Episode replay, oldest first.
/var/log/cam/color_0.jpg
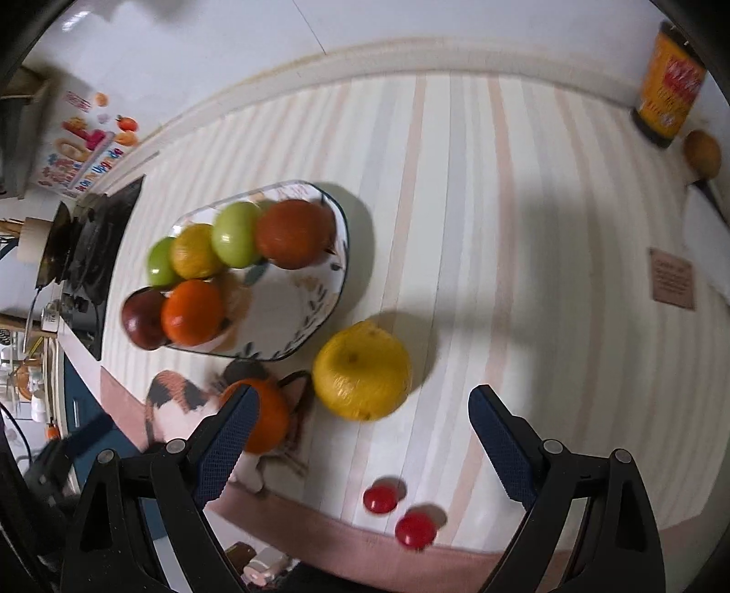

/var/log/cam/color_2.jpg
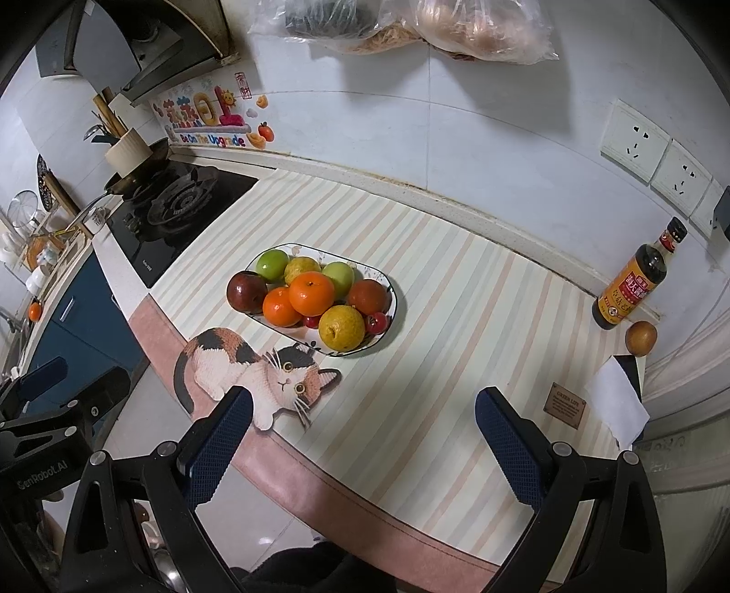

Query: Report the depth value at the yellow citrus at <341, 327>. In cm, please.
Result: It's roughly 35.3 centimetres from the lens.
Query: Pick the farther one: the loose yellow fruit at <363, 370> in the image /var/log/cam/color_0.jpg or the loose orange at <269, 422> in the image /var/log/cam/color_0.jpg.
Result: The loose orange sits farther back.
